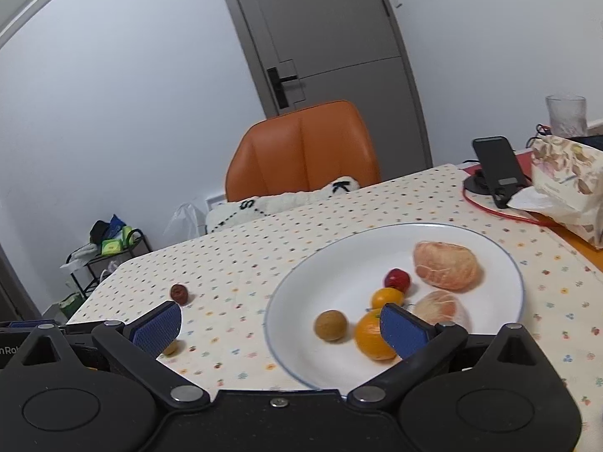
I want a half-size crop that includes the peeled citrus. Which half do I discard, right or left?
left
Switching this landscape shot to portrait by rotating it 90 degrees to the right, is the peeled citrus below or above the brown fruit @ (330, 325)?
below
